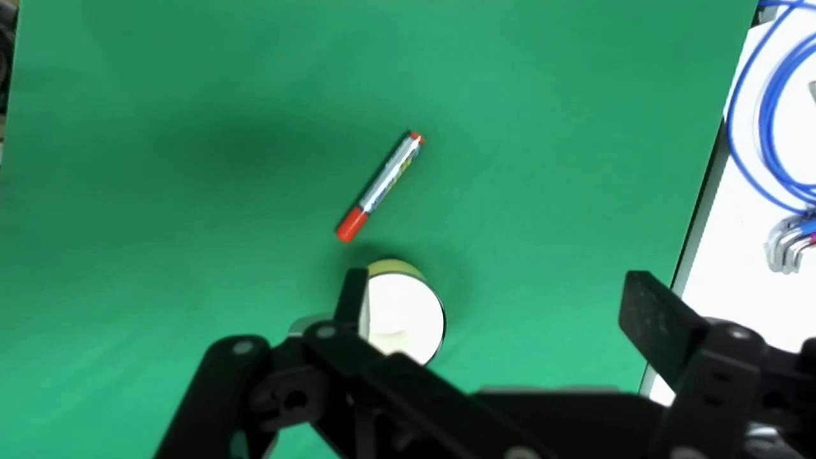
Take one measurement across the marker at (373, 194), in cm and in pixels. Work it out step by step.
Actual span: about 12.9 cm
Opposite edges: (340, 239), (419, 135)
Span in pixels = sqrt((419 - 340)^2 + (239 - 135)^2) = 131 px
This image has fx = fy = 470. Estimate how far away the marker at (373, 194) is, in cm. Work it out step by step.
Depth = focal length * actual span / span in pixels = 470 * 12.9 / 131 = 46.3 cm
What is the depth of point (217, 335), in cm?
48.7
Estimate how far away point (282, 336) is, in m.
0.492
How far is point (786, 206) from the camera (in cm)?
52.5
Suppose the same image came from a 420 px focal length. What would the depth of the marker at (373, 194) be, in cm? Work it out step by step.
Depth = focal length * actual span / span in pixels = 420 * 12.9 / 131 = 41.4 cm
